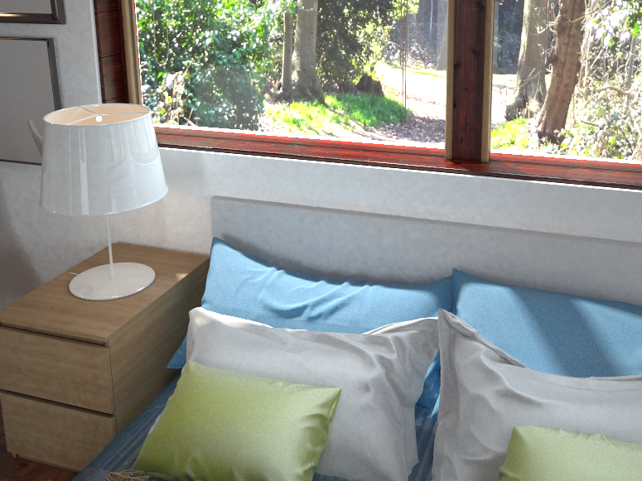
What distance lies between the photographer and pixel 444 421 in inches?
78.1

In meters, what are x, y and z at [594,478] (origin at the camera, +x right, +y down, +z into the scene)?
(0.59, 0.51, 1.64)

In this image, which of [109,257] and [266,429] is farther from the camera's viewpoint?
[109,257]

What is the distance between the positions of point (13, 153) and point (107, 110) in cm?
64

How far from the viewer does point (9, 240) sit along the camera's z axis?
123 inches

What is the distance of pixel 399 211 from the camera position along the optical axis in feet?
7.95

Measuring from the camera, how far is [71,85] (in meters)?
2.73

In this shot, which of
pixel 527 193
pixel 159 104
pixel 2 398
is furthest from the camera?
pixel 159 104

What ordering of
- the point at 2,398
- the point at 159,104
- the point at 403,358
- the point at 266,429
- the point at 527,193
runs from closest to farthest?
the point at 266,429, the point at 403,358, the point at 527,193, the point at 2,398, the point at 159,104

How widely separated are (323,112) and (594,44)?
94 cm

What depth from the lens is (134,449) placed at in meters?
2.10

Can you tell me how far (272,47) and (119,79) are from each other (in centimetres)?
66

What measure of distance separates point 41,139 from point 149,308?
0.91 meters

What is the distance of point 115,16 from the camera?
269 cm

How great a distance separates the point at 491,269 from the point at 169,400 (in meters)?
1.04

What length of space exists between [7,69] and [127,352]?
1.24 meters

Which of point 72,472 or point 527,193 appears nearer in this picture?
point 527,193

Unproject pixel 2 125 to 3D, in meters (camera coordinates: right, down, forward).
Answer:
(-1.26, -0.46, 2.88)

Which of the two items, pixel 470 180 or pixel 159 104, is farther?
pixel 159 104

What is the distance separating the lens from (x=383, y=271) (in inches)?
97.7

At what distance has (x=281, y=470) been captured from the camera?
185 cm

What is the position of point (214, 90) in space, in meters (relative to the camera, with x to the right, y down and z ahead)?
(-0.40, -0.56, 2.67)

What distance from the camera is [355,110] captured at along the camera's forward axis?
2493 millimetres
